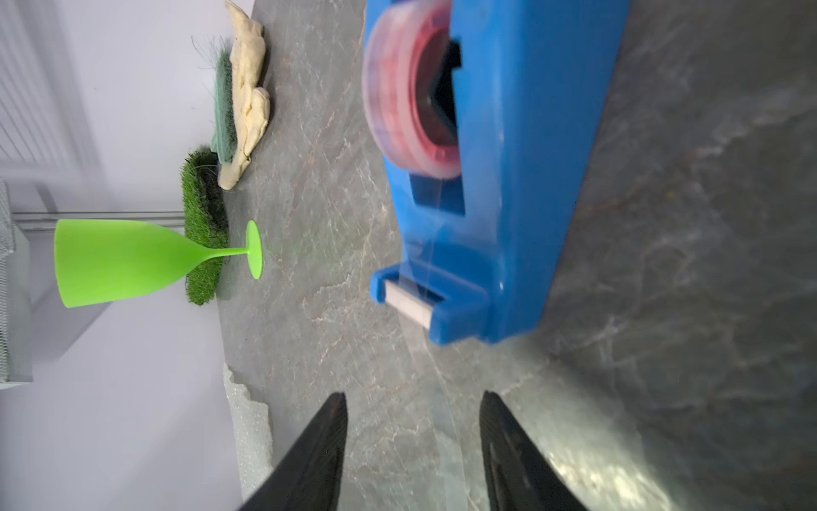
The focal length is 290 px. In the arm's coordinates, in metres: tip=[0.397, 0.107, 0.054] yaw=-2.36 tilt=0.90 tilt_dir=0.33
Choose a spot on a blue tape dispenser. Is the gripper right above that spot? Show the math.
Blue tape dispenser: at (507, 176)
Where the gripper would land: (486, 367)
Offset right in the picture ≈ 0.028 m
Offset up in the picture ≈ 0.069 m
Picture right, in the arm's axes = (cos(yaw), sin(yaw)) = (cos(-2.36), sin(-2.36)) = (-0.710, -0.704)
Picture up, in the arm's axes = (-sin(yaw), cos(yaw)) = (0.704, -0.710)
Move = offset right * picture right + offset up * picture up = 0.028 * (-0.710, -0.704) + 0.069 * (0.704, -0.710) = (0.029, -0.069) m
New position = tip + move = (0.397, 0.107) + (0.029, -0.069) = (0.426, 0.038) m
Distance to move = sqrt(0.029^2 + (-0.069)^2) = 0.075 m
Lined up (within 0.02 m)? 0.075 >= 0.02, so no
